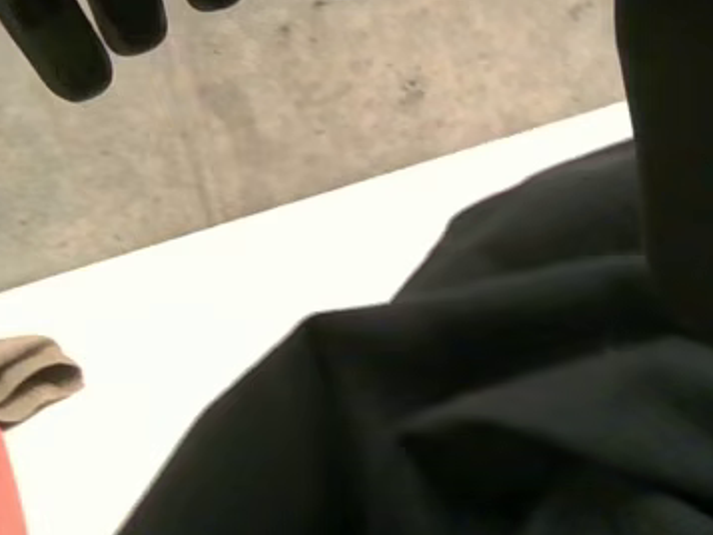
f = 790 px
1. Is the spot at pixel column 158, row 438 or is the spot at pixel column 524, row 20 the farther one from the camera?
Options: the spot at pixel column 158, row 438 | the spot at pixel column 524, row 20
the spot at pixel column 524, row 20
2. Depth estimate for the spot at pixel column 348, row 118, please.
Options: 730 mm | 348 mm | 1529 mm | 166 mm
730 mm
3. Say the depth of the spot at pixel column 48, row 130.
Options: 611 mm | 1833 mm | 1058 mm | 353 mm
611 mm
4. Estimate depth: the spot at pixel column 438, row 202.
Options: 628 mm | 426 mm
628 mm
